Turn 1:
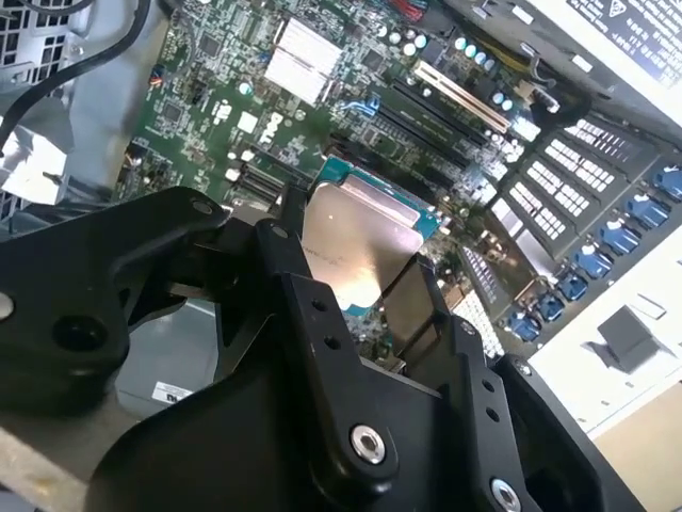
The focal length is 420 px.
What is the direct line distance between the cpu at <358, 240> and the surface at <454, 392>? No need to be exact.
6cm

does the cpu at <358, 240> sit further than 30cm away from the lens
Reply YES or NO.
NO

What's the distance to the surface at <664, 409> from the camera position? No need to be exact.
186cm

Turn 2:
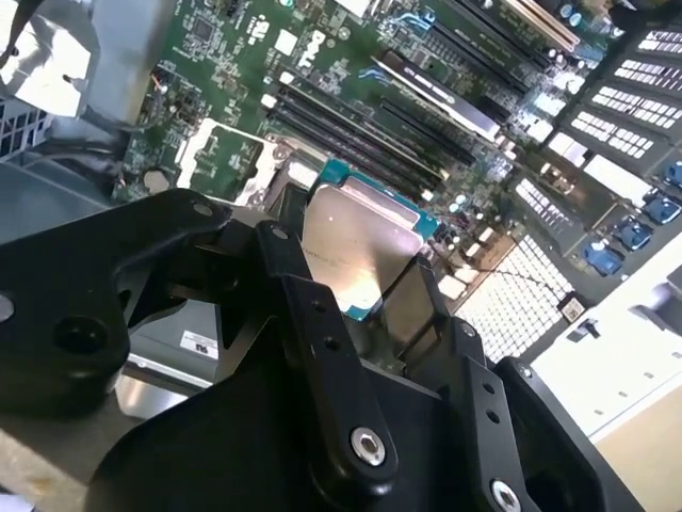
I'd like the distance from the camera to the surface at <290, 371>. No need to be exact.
8cm

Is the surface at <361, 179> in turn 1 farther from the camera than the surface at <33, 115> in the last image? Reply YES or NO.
NO

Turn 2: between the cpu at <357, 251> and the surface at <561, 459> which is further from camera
the cpu at <357, 251>

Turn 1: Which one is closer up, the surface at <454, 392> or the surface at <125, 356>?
the surface at <125, 356>

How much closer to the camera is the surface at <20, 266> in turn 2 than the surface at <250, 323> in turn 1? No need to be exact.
3cm

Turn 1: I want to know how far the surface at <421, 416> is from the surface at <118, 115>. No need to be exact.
35cm

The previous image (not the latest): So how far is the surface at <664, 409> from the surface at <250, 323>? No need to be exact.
239cm

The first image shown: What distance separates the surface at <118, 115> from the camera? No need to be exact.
34cm

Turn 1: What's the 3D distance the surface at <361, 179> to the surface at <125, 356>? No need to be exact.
9cm

